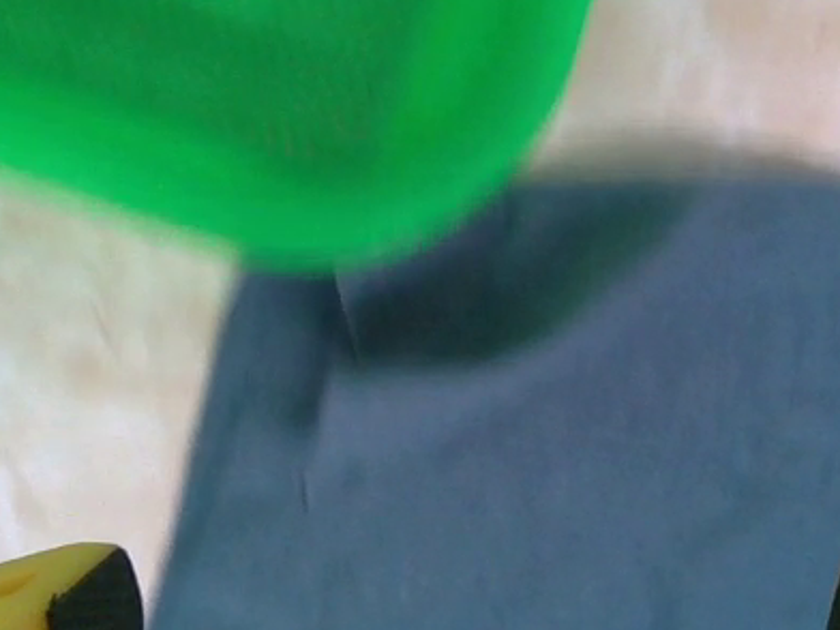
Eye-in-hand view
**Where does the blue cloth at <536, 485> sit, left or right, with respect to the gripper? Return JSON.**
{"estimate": "right"}

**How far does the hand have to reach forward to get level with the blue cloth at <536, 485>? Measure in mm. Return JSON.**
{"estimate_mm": 151}

